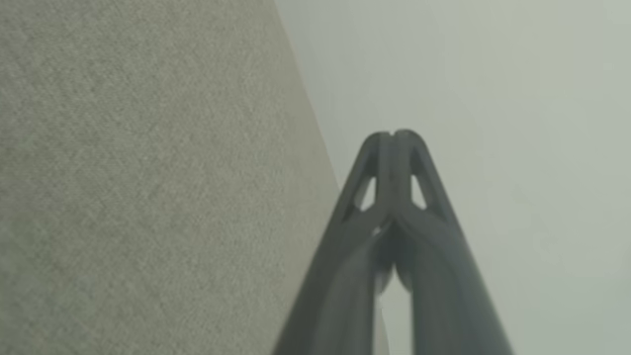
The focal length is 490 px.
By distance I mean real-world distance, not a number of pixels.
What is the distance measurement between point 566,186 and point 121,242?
0.729m

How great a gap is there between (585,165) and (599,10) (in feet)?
0.903

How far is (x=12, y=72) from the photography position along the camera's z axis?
17.4 cm

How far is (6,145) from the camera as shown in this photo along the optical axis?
17.2 centimetres

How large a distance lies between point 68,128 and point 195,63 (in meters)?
0.087

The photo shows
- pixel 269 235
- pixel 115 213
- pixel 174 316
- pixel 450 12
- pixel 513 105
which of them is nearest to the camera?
pixel 115 213

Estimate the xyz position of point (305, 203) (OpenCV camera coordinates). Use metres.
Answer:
(-0.007, 0.018, 0.395)

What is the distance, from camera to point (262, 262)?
0.323 metres

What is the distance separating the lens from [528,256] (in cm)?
89.5

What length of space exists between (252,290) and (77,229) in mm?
132

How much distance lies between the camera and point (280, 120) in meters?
0.362

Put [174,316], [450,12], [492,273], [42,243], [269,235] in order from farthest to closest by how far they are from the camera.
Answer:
[492,273]
[450,12]
[269,235]
[174,316]
[42,243]

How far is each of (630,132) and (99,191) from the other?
2.346 feet

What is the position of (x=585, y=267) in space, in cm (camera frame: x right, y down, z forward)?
(51.9, 17.9, 88.9)

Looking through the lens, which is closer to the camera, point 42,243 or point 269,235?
point 42,243

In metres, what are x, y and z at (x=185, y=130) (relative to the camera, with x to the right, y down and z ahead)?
(-0.063, -0.025, 0.255)

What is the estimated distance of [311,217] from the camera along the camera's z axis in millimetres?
405

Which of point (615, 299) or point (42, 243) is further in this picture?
point (615, 299)

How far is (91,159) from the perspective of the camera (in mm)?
204

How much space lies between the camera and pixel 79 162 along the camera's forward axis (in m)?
0.199

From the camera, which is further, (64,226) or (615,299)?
(615,299)

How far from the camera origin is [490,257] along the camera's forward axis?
2.982ft

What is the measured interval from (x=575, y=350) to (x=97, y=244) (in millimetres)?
1182
